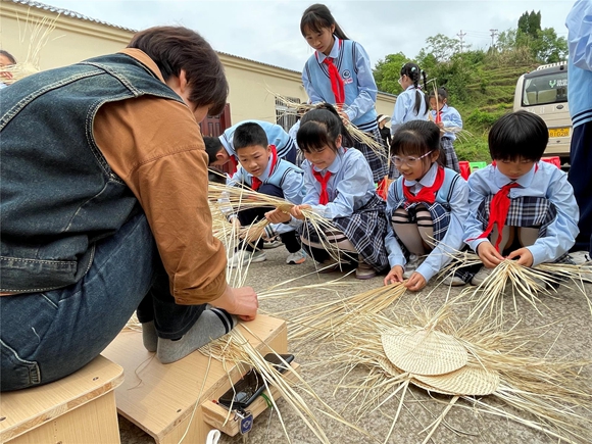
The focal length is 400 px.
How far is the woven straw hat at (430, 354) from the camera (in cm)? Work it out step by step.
Edge pixels: (383, 351), (467, 351)
Real span ≈ 25.6 cm
Span in the image = 467 - 383 = 84 px
Depth = focal length × real span / span in the image = 400 × 25.6 / 84 = 121.9 cm
